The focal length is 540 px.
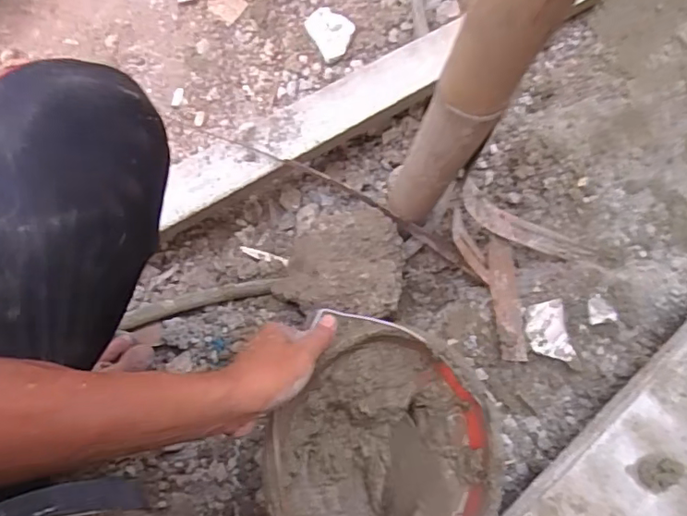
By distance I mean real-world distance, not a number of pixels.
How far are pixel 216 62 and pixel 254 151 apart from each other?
0.26 meters

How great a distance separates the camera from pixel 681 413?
21.20 inches

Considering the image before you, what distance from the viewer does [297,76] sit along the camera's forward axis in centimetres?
85.9

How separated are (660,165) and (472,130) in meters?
0.41

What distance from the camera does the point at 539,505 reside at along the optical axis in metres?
0.52

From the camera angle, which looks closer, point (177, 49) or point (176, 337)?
point (176, 337)

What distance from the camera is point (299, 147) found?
27.76 inches

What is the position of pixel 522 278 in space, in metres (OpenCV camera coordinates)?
(0.244, 0.028, 0.740)

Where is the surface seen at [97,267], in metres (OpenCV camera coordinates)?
(-0.163, 0.006, 0.362)

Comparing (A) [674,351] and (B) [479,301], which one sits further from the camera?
(B) [479,301]

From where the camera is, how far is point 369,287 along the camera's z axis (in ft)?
2.19

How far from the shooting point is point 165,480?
627 millimetres

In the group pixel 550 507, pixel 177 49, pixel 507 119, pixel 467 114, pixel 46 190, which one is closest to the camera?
pixel 46 190

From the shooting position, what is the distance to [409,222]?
69.4 centimetres

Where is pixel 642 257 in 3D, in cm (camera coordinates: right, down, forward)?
(37.9, -0.1, 68.7)

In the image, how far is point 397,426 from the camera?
559mm

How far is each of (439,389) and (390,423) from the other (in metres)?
0.06

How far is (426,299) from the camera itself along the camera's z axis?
30.63 inches

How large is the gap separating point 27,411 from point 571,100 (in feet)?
2.44

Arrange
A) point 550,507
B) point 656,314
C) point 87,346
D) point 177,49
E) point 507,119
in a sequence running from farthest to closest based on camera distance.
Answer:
1. point 177,49
2. point 507,119
3. point 656,314
4. point 550,507
5. point 87,346

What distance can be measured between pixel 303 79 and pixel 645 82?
49.5 cm

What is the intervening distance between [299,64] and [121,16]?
0.29 meters

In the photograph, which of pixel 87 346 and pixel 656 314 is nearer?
pixel 87 346
